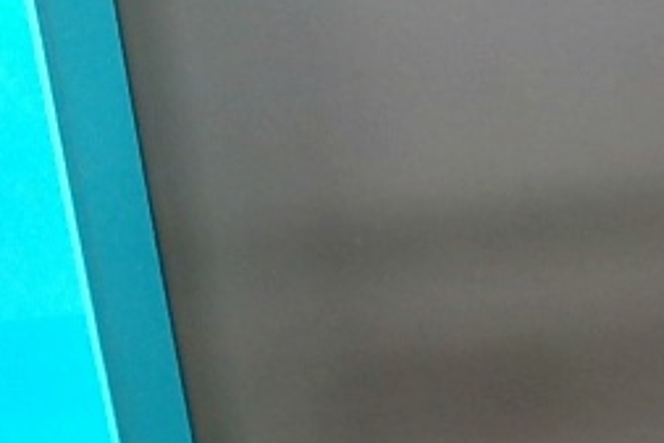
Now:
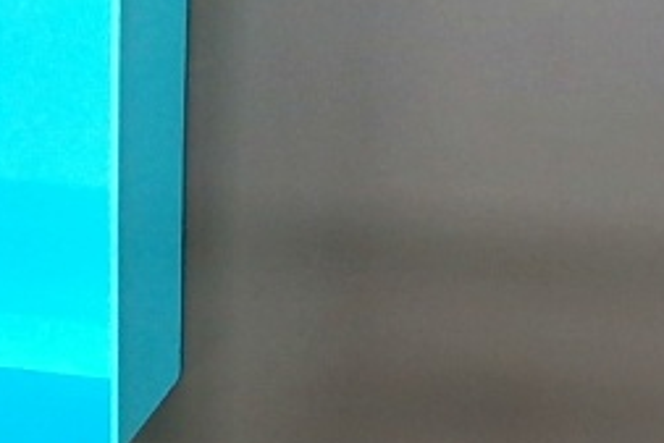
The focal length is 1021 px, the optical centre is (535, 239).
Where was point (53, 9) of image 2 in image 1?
[4, 147]
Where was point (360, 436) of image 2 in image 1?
out of view
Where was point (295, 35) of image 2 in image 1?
[245, 128]
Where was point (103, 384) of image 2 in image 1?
out of view
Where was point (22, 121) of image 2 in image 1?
out of view
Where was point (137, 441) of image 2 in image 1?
out of view
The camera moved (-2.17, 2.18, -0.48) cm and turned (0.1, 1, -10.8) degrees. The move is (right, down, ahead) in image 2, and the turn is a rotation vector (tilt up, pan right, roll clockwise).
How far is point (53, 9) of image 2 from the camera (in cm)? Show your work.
Match in image 1: (4, 147)
Lens distortion: small
With the camera's turn undone = (4, 147) rotated by (-0.1, -1, 10.8) degrees = (8, 48)
Parallax in x = 8 - 53 = -45 px
Pixels from centre = 8 - 535 = -527 px
Depth = (focal length * move right - pixels from centre * move ahead) / parallax = (1021 * (-2.17) - (-527) * (-0.48)) / (-45) = (-2215.57 - 252.96) / (-45) = -2468.53 / (-45) = 54.9 cm
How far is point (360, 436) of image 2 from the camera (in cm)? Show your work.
Match in image 1: out of view, so can't triangulate
Depth by eye ~ 58.7 cm
